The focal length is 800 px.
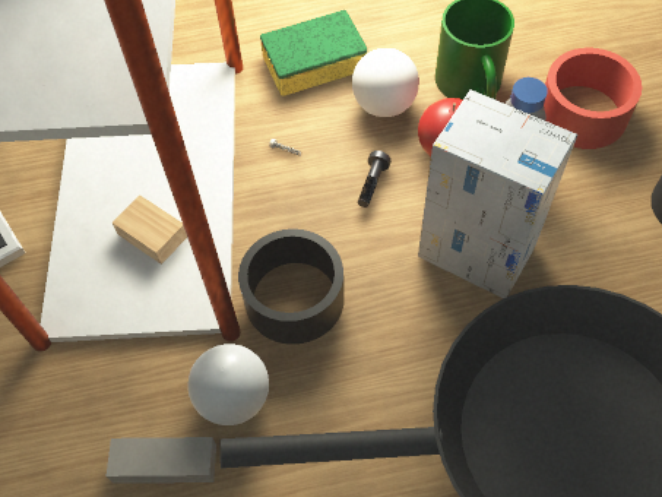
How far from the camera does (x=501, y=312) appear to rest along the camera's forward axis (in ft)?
2.235

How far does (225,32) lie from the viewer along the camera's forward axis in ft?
2.716

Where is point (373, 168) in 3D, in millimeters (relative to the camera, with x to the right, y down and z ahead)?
(42, -78, 788)

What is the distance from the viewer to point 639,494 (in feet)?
2.072

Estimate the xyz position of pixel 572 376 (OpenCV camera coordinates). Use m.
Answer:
(0.208, 0.111, 0.685)

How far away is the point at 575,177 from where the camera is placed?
2.614 ft

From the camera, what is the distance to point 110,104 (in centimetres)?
47.9

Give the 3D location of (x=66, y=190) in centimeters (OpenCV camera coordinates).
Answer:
(-26.1, -5.7, 79.3)

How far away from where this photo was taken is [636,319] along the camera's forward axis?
67.9 centimetres

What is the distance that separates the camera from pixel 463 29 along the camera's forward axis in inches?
33.48

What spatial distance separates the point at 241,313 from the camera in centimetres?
72.9

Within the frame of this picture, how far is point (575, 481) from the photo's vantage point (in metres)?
0.639
